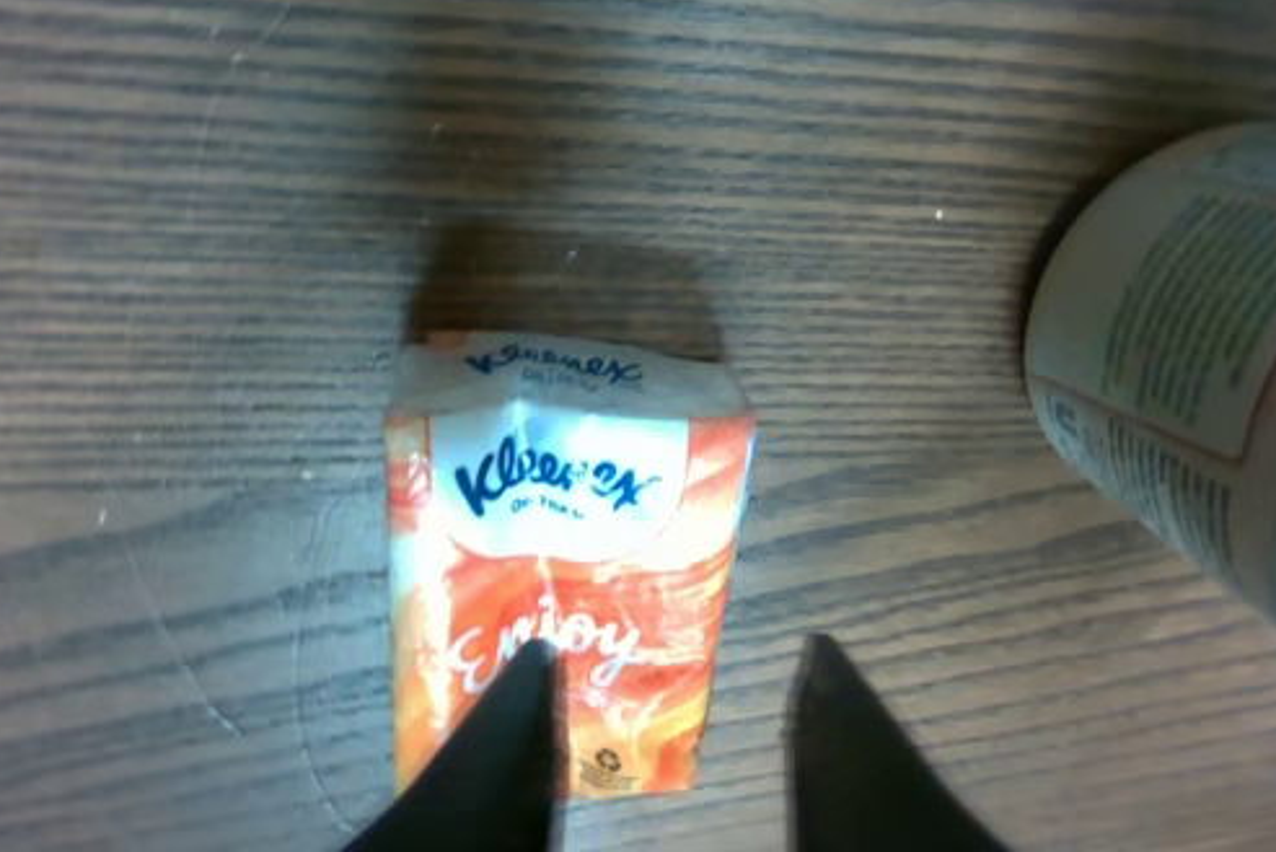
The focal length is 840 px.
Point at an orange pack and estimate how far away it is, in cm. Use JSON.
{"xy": [568, 441], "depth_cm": 11.4}
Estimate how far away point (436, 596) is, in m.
0.119
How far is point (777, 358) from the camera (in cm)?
14.3
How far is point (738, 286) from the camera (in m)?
0.137
